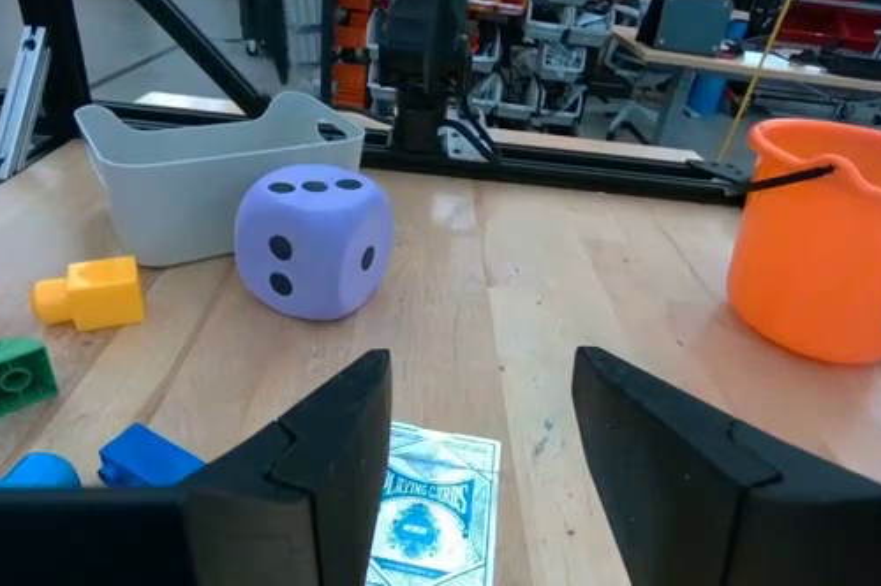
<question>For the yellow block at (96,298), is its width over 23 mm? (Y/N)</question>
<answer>Y.</answer>
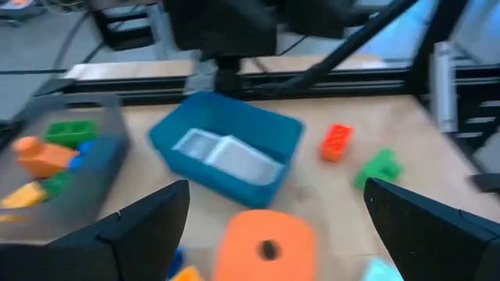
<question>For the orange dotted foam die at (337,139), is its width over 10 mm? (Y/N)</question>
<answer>Y.</answer>
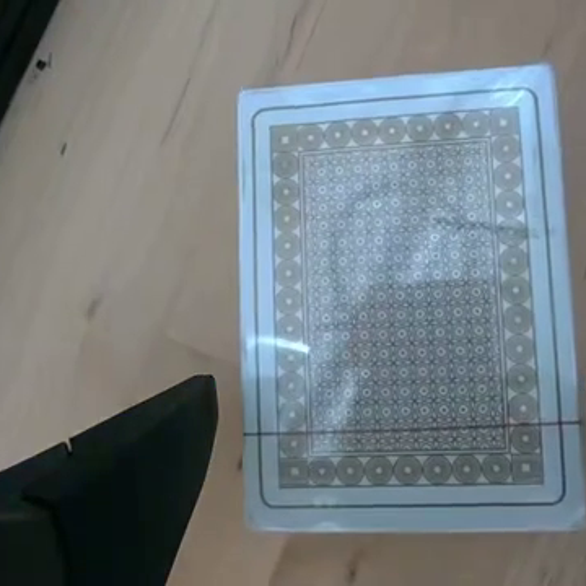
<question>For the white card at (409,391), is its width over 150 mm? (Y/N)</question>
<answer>N.</answer>
